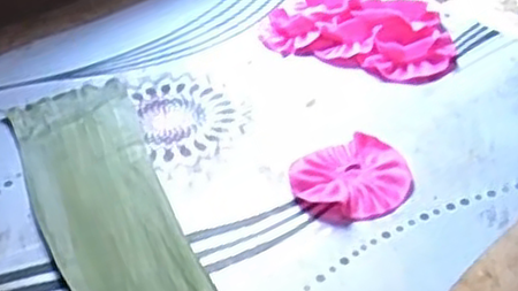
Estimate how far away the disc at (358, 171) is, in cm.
50.4
